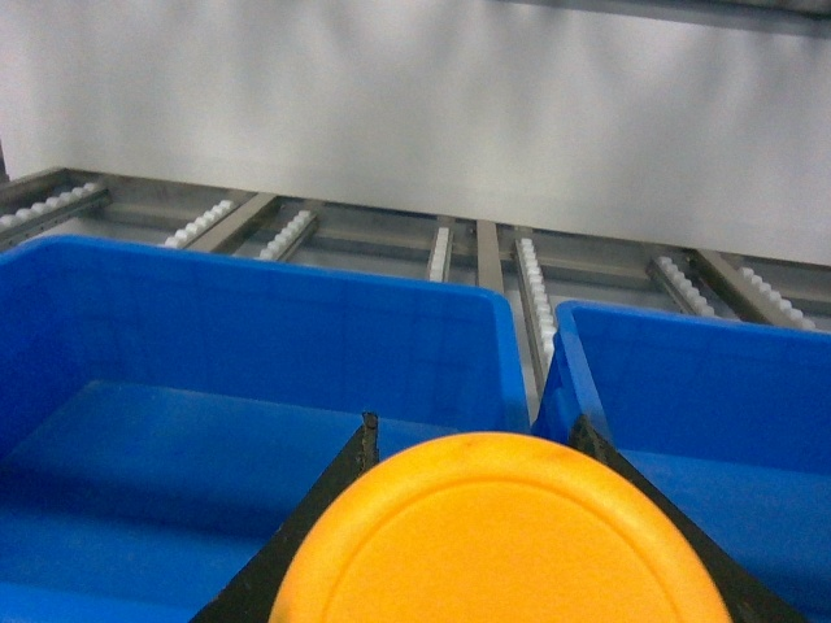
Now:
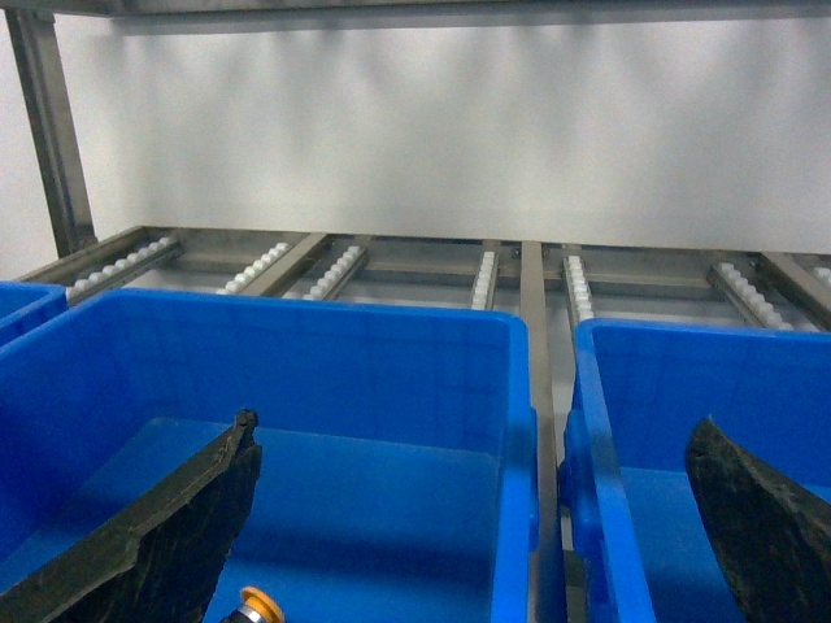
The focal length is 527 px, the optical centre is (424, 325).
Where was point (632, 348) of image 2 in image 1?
[606, 331]
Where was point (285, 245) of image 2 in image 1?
[229, 204]
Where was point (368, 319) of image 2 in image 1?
[346, 287]
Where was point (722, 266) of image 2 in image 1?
[661, 260]
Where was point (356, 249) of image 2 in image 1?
[307, 214]
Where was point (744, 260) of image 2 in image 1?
[681, 255]
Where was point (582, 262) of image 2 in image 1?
[534, 246]
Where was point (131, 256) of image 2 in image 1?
[51, 200]
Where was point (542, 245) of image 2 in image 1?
[496, 226]
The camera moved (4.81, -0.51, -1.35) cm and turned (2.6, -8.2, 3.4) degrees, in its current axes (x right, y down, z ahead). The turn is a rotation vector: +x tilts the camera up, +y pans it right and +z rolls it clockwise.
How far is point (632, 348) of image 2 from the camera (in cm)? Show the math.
Match in image 1: (606, 331)
Lens distortion: small
With the camera's turn undone = (606, 331) rotated by (-2.6, 8.2, -3.4) degrees = (696, 342)
Disparity in x = 696 - 632 = 64 px
Pixels from centre = 696 - 424 = 272 px
Depth = (focal length * move right - pixels from centre * move ahead) / disparity = (527 * 4.81 - 272 * (-1.35)) / 64 = (2534.87 - (-367.2)) / 64 = 2902.07 / 64 = 45.3 cm
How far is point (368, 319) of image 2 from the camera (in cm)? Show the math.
Match in image 1: (346, 287)
Lens distortion: small
With the camera's turn undone = (346, 287) rotated by (-2.6, 8.2, -3.4) degrees = (421, 314)
Disparity in x = 421 - 368 = 53 px
Pixels from centre = 421 - 424 = -3 px
Depth = (focal length * move right - pixels from centre * move ahead) / disparity = (527 * 4.81 - (-3) * (-1.35)) / 53 = (2534.87 - 4.05) / 53 = 2530.82 / 53 = 47.8 cm
